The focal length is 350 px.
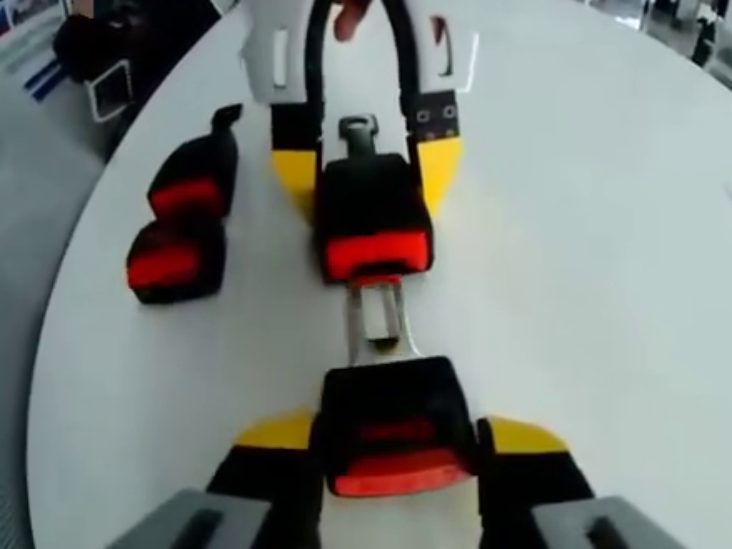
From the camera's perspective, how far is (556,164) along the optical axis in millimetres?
218

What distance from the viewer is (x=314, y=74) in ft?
0.446

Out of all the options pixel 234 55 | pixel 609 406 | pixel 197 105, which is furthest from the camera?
pixel 234 55

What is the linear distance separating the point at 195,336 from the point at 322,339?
65mm

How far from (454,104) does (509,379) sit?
0.122 m

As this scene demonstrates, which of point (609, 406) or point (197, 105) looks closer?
point (609, 406)

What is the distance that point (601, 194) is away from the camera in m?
0.199

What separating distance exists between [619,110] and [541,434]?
1.187 ft

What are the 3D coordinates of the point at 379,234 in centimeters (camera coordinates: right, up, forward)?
(0.6, 1.7, 14.8)

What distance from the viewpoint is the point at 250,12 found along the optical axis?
11.0 cm

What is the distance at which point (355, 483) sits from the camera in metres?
0.100

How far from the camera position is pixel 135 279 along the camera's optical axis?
152mm

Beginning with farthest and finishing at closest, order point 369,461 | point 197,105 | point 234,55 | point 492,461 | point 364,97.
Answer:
point 234,55 → point 197,105 → point 364,97 → point 369,461 → point 492,461

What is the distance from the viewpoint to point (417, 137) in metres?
0.150

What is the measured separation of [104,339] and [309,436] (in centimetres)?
14.8

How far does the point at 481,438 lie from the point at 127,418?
15.7 centimetres

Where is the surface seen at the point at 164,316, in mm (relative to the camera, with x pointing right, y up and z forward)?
(-108, -22, 166)

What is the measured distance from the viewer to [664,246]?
17.1cm

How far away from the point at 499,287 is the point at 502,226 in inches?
1.65

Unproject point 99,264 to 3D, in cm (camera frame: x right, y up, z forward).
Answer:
(-18.3, 0.6, 19.3)

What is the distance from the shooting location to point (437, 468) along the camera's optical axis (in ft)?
0.329

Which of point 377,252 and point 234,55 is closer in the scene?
point 377,252

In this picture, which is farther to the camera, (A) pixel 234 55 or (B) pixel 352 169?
(A) pixel 234 55
